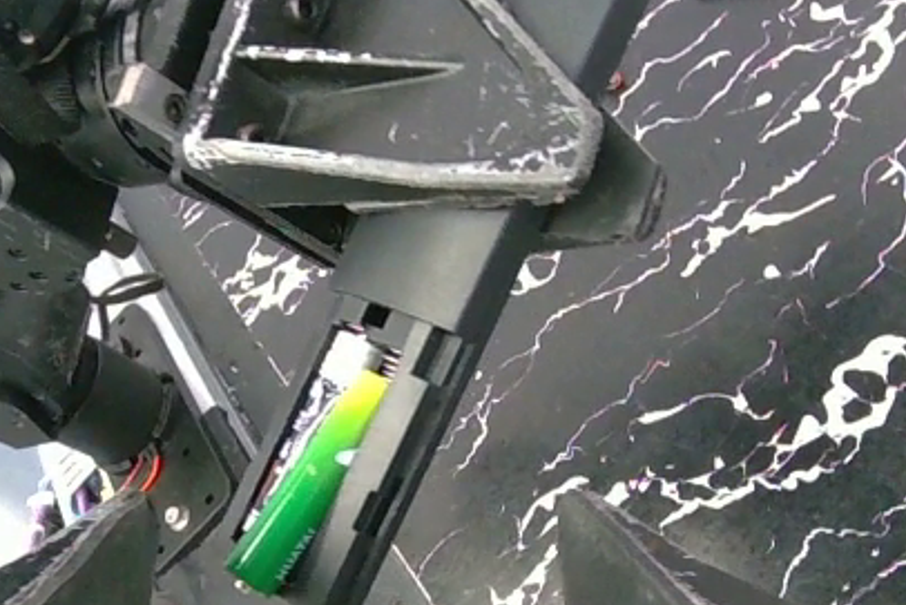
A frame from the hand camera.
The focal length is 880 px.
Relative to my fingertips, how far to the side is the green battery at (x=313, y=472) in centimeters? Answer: 0.8 cm to the left.
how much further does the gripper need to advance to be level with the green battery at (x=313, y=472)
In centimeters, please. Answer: 0.8 cm.
